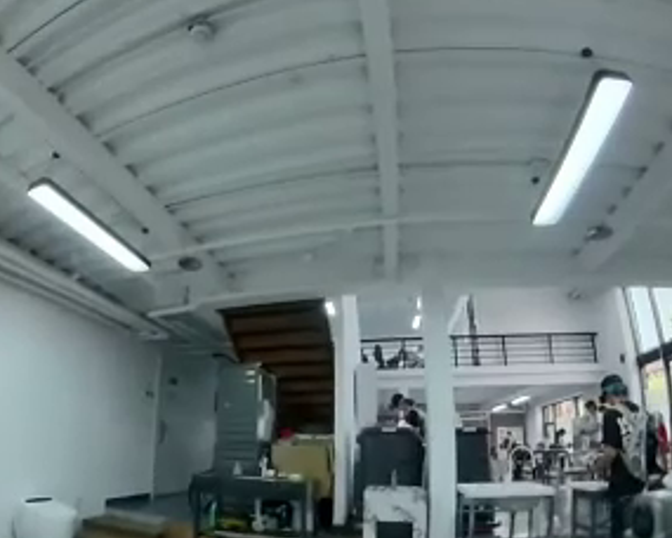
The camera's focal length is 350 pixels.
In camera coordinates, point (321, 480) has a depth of 2.63 m.
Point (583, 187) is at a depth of 2.51 m.
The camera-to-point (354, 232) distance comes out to 3.07 m.
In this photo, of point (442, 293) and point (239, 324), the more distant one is point (239, 324).
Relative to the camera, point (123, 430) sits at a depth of 3.47 m.
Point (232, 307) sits 4.01 m from the camera.
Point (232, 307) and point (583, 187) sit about 3.53 m from each other.
